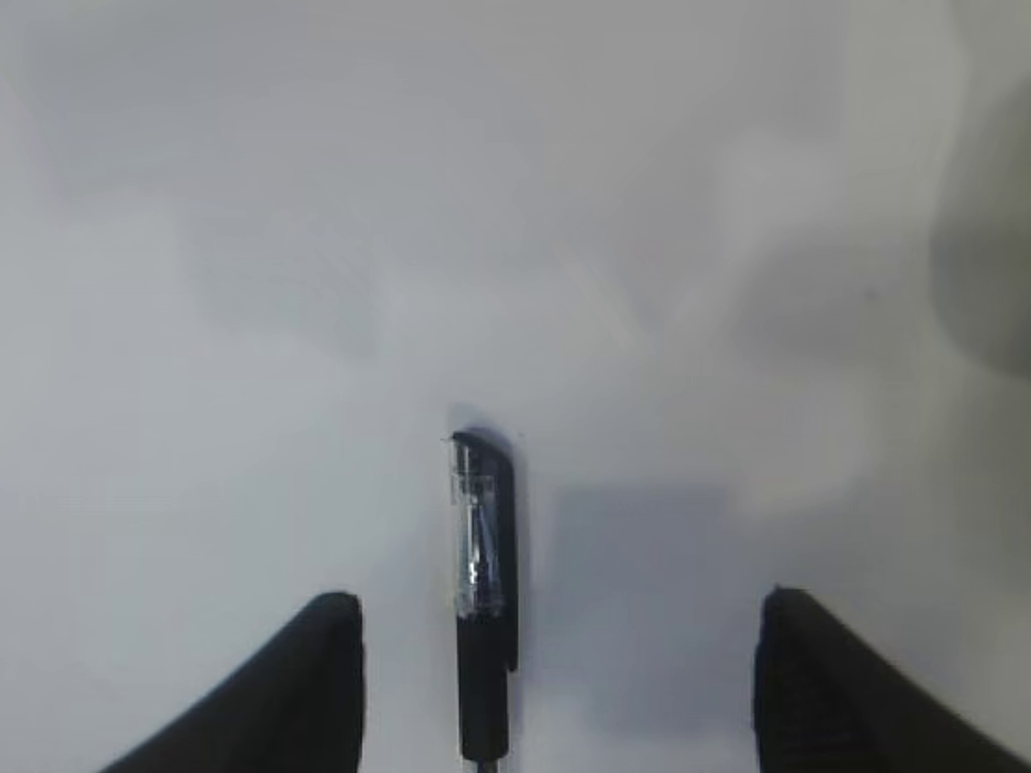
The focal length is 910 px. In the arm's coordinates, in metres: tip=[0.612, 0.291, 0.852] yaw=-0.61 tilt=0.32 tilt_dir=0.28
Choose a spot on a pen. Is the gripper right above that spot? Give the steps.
Pen: at (483, 595)
Where the gripper would land: (487, 526)
Gap right in the image ≈ -0.001 m
Gap up in the image ≈ -0.015 m
Image right, in the arm's axes = (cos(yaw), sin(yaw)) = (cos(-0.61), sin(-0.61)) = (0.820, -0.573)
Image up, in the arm's axes = (-sin(yaw), cos(yaw)) = (0.573, 0.820)
Move = gap right * image right + gap up * image up = -0.001 * (0.820, -0.573) + (-0.015) * (0.573, 0.820) = (-0.009, -0.012) m
Goal = tip + move = (0.612, 0.291) + (-0.009, -0.012) = (0.603, 0.279) m
Distance to move = sqrt((-0.009)^2 + (-0.012)^2) = 0.015 m
Lined up (within 0.02 m)? 0.015 < 0.02, so yes
